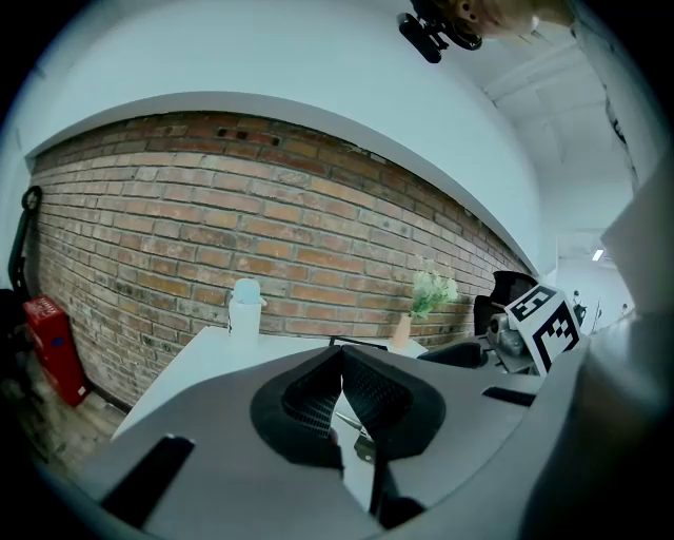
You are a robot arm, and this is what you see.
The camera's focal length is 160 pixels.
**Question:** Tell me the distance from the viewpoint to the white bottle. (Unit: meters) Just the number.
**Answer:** 0.349

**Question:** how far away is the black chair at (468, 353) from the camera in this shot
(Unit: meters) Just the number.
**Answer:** 0.163

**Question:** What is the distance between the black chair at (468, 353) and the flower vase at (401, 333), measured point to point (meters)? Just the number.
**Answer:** 0.413

